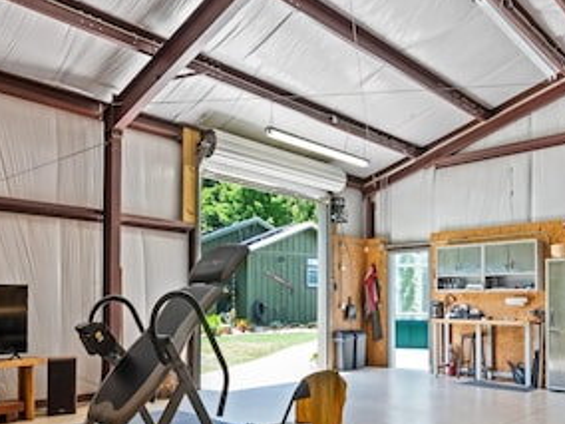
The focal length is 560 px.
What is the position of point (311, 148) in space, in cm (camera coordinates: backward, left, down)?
(-856, -44, -94)

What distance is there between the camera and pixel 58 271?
6.61 meters

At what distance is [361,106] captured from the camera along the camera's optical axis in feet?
27.2

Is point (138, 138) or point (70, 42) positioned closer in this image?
point (70, 42)

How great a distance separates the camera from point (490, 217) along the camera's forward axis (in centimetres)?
899

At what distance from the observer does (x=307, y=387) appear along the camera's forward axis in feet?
11.2

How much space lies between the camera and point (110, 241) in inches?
274

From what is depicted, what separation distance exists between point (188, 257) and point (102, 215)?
138 centimetres

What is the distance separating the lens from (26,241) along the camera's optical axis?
6.39 m

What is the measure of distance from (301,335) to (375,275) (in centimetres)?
528

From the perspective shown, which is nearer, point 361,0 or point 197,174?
point 361,0

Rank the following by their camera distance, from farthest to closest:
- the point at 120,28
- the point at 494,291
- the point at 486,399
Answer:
1. the point at 494,291
2. the point at 486,399
3. the point at 120,28

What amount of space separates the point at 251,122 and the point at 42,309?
12.4 ft

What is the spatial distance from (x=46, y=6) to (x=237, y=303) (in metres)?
11.2

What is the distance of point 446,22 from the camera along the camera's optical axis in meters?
6.41

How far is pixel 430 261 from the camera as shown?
9558 mm

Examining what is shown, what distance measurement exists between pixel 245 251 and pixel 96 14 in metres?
3.93

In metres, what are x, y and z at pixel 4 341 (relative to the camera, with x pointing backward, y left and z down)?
(-5.79, 2.87, 1.35)

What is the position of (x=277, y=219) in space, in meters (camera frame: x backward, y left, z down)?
(-18.29, 0.15, 0.30)

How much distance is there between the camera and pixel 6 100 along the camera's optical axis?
6.40m

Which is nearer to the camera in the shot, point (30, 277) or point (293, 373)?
point (30, 277)

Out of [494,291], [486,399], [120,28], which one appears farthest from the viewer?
[494,291]

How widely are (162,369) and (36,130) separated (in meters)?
5.16
